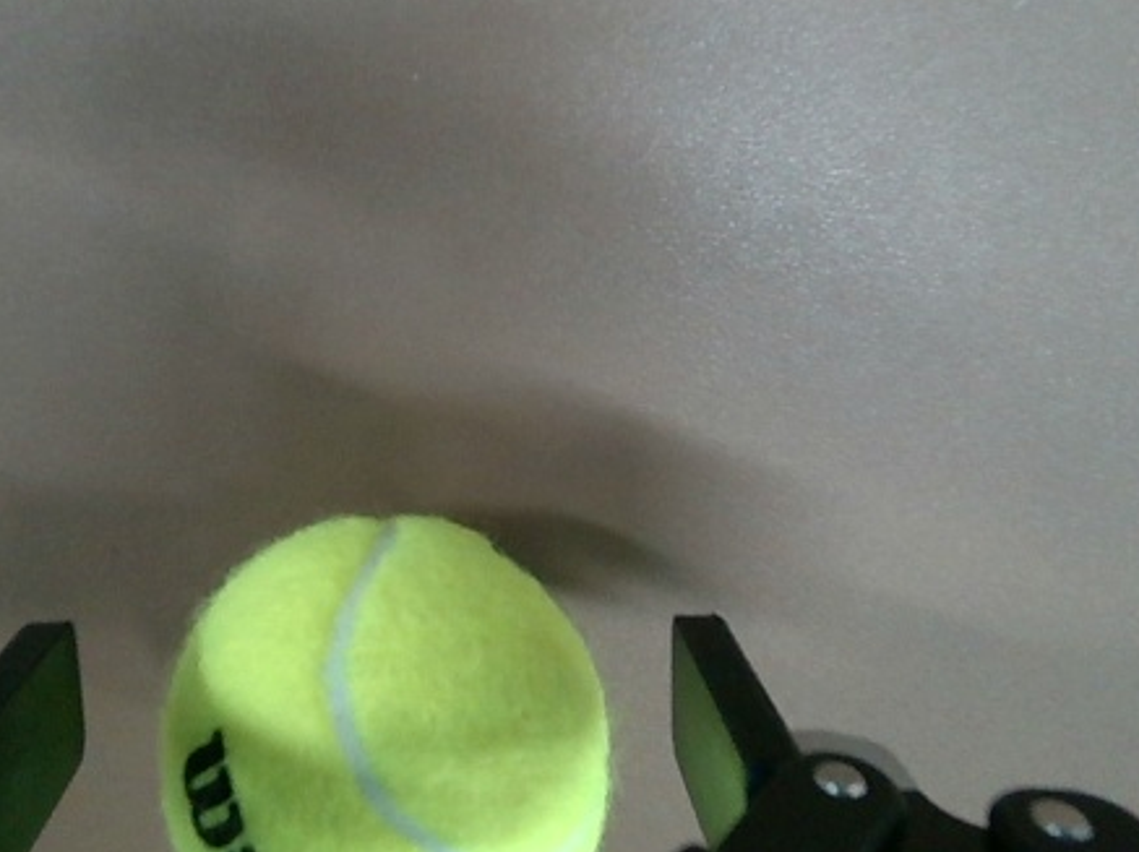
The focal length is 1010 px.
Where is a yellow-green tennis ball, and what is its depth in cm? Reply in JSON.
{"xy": [381, 730], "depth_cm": 13.7}
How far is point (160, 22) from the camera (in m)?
0.175
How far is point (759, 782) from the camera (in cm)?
11.1
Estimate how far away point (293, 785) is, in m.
0.136
